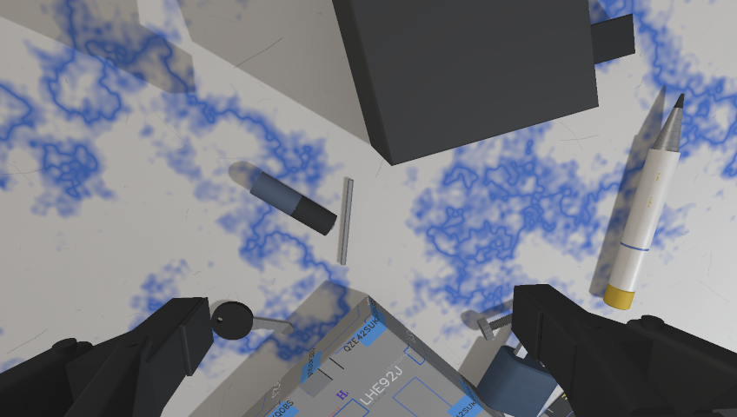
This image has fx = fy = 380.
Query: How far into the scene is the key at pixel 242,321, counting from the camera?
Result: Depth: 0.243 meters.
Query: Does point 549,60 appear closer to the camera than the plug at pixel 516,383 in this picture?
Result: Yes.
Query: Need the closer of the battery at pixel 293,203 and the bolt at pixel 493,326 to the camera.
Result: the battery
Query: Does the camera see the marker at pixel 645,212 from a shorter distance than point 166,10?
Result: No.
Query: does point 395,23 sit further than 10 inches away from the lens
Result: No.
